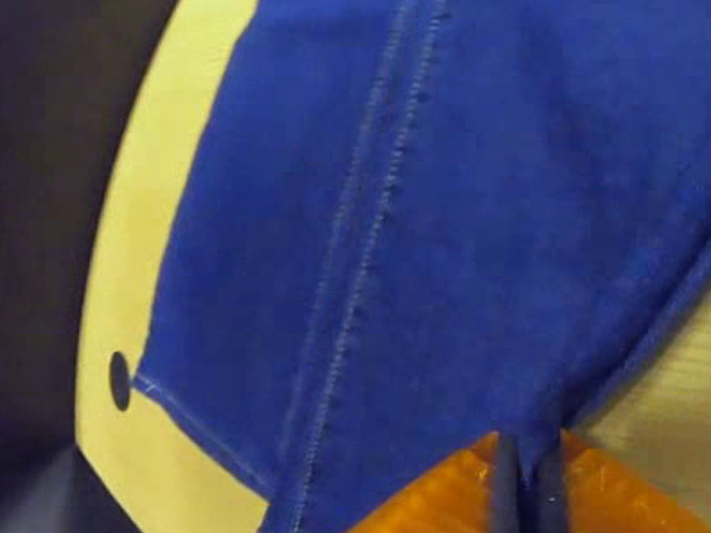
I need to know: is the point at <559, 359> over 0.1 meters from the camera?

yes

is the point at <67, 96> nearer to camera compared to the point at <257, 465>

no

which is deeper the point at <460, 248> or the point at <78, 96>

The point at <78, 96>.

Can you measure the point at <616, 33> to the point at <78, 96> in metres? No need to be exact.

Best guess: 0.50 meters.

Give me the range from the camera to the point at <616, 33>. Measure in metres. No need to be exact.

It's about 0.17 meters away.

